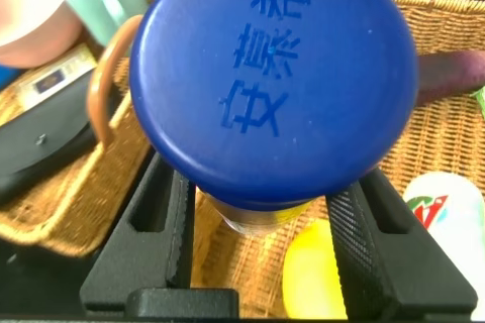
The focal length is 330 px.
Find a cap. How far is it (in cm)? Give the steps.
Pixel: (274, 61)
Opposite edges: (130, 84), (416, 84)
Size in pixels = 416 - 130 = 286 px
True size ≈ 5.5 cm
Distance = focal length · true size / size in pixels = 330 · 5.5 / 286 = 6.3 cm
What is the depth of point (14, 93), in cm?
40.6
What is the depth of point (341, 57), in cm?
6.2
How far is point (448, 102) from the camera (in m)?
0.299
